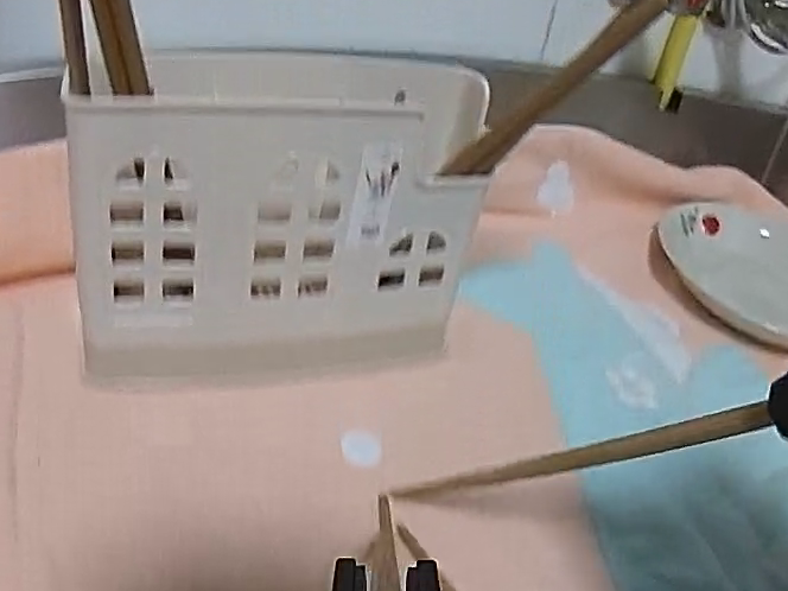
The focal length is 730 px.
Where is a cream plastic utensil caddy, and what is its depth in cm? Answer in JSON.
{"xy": [264, 217], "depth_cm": 29.6}
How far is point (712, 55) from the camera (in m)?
0.544
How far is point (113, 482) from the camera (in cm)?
29.0
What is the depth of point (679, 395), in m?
0.409
